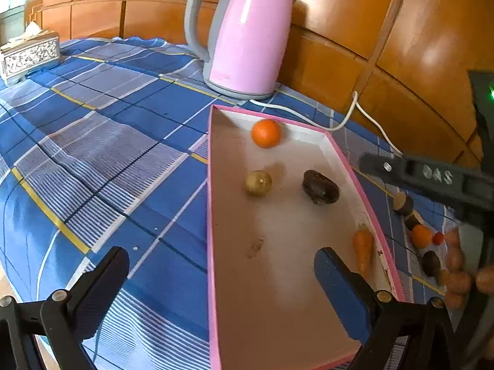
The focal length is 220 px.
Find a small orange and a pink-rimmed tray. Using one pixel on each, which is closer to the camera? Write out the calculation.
Small orange: at (265, 133), depth ≈ 27.5 cm
Pink-rimmed tray: at (276, 329), depth ≈ 14.0 cm
Compare the depths: 14.0 < 27.5
Closer: pink-rimmed tray
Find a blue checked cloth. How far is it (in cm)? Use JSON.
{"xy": [89, 158], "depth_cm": 21.8}
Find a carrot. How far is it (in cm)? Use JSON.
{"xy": [362, 237], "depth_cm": 20.0}
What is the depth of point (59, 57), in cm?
39.3
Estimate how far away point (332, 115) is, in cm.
44.7
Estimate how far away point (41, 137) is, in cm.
22.2
